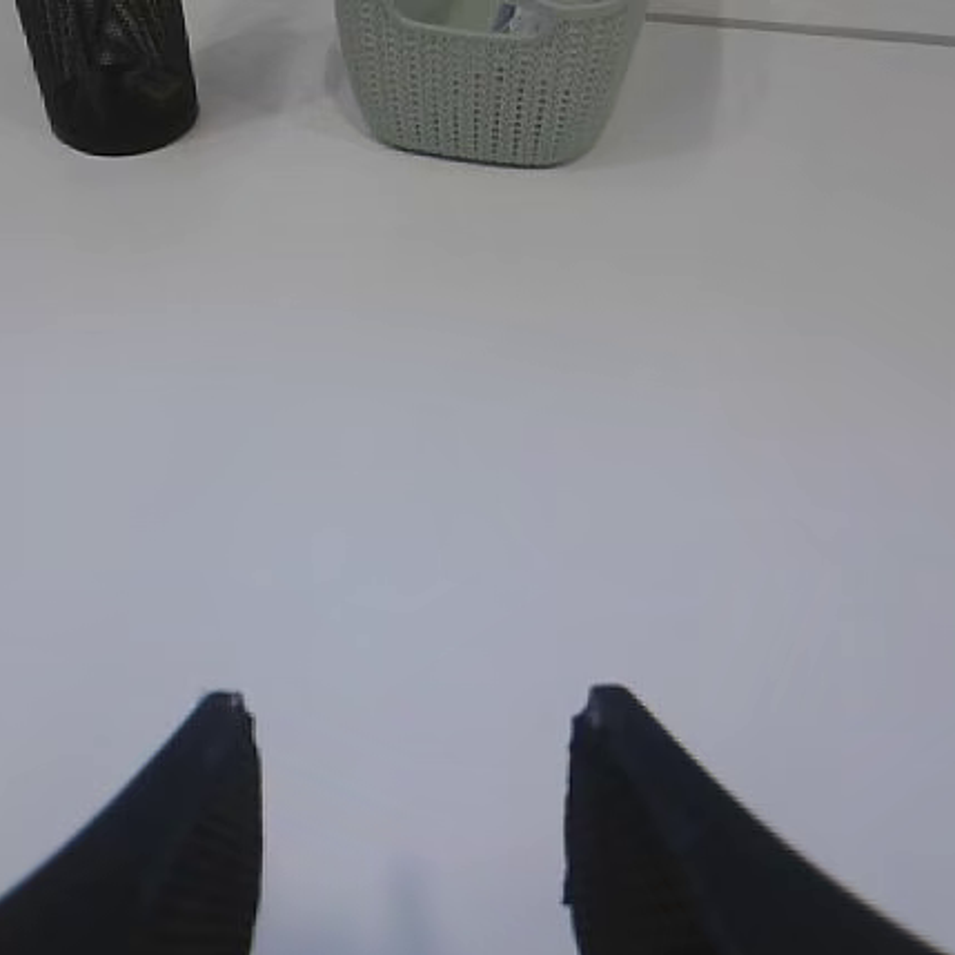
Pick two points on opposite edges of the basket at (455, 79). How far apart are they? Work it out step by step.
True size ≈ 13.5 cm
Edge pixels: (352, 83), (619, 83)
Size in pixels = 619 - 352 = 267 px
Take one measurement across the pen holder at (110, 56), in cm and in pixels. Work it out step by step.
True size ≈ 7.7 cm
Edge pixels: (38, 77), (192, 77)
Size in pixels = 192 - 38 = 154 px
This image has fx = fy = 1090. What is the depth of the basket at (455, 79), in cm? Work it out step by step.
Distance from the camera = focal length × true size / size in pixels = 1090 × 13.5 / 267 = 55.1 cm
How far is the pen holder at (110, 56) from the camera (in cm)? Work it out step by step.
Distance from the camera = focal length × true size / size in pixels = 1090 × 7.7 / 154 = 54.5 cm
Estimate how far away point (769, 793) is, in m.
0.351
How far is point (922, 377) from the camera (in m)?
0.469
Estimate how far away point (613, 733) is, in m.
0.103
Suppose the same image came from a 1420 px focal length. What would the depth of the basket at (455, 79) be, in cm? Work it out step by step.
Distance from the camera = focal length × true size / size in pixels = 1420 × 13.5 / 267 = 71.8 cm
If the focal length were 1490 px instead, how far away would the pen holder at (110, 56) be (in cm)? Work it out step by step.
Distance from the camera = focal length × true size / size in pixels = 1490 × 7.7 / 154 = 74.5 cm
